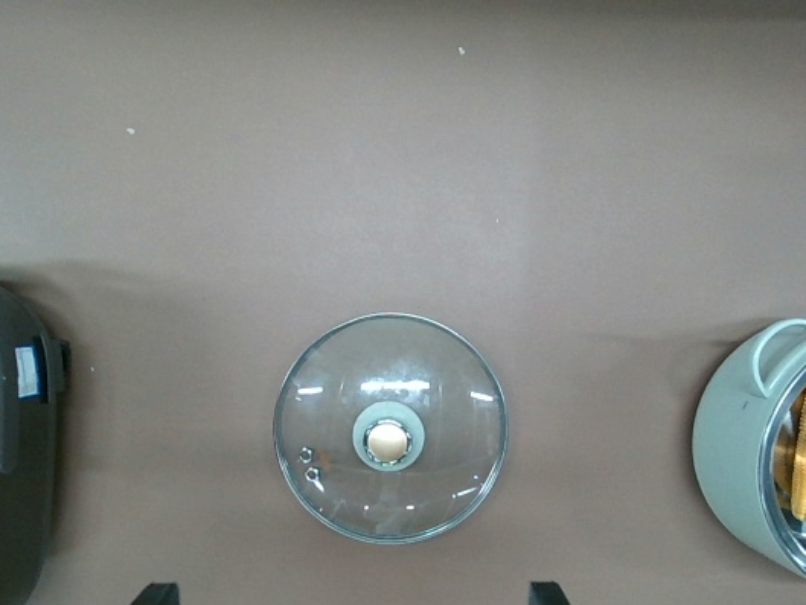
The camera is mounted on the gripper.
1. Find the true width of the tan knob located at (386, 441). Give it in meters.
~0.039 meters
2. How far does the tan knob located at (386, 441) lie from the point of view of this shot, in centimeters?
~55.7 centimeters
